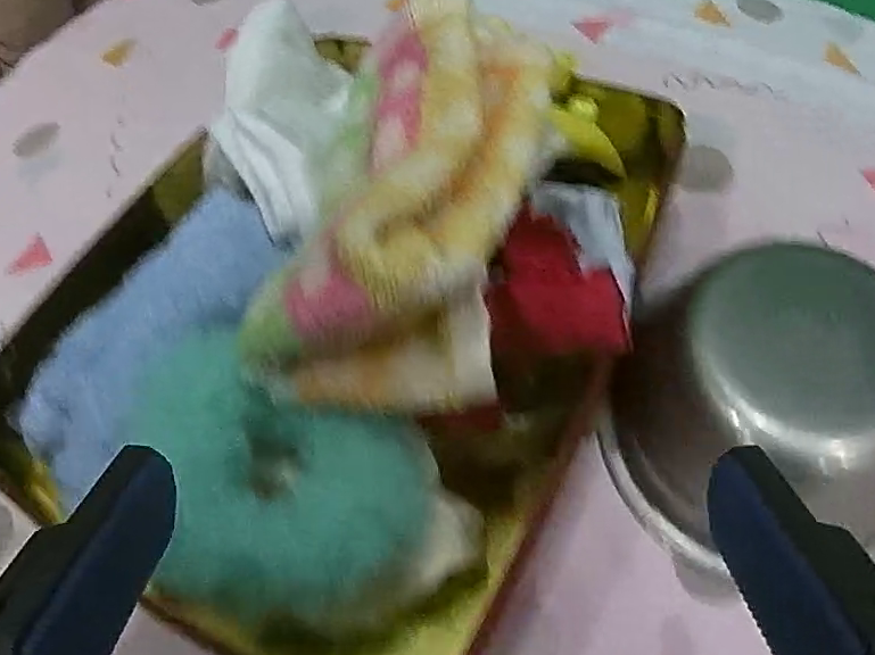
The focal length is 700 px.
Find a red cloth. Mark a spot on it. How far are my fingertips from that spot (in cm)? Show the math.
Where the fingertips would meet: pixel (448, 449), depth ≈ 12.9 cm
Red cloth: pixel (549, 308), depth ≈ 16.8 cm
Ahead = object depth − fingertip depth = 16.8 − 12.9 = 3.9 cm
Right of the fingertips ≈ 2.5 cm
Down from the fingertips ≈ -2.4 cm
Straight-line distance = √(ahead² + right² + down²) = √(3.9² + 2.5² + (-2.4)²) = 5.2 cm
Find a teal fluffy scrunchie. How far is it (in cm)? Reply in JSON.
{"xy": [303, 508], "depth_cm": 15.6}
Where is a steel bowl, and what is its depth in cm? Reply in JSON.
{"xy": [789, 349], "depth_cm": 18.8}
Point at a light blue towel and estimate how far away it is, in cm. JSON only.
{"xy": [201, 278], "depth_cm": 19.7}
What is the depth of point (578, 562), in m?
0.191
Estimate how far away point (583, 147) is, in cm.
25.4
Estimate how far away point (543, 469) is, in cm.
21.1
